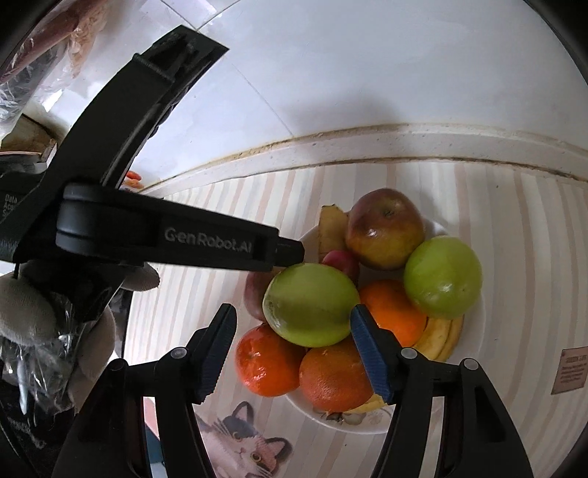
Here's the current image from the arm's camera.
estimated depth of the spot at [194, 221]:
64 mm
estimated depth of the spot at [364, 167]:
258 mm
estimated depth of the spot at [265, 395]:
159 mm
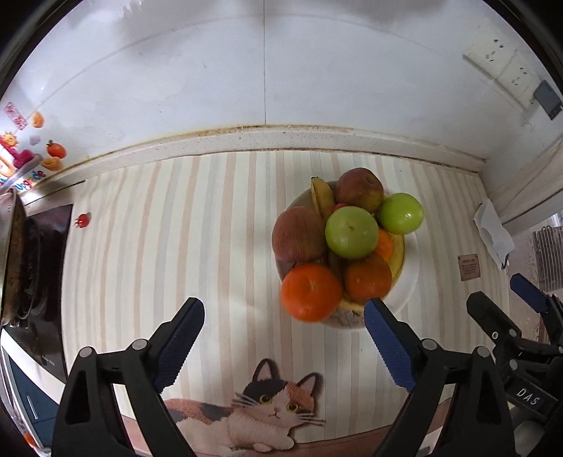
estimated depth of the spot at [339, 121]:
302 mm
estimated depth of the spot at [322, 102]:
266 mm
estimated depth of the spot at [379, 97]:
245 mm
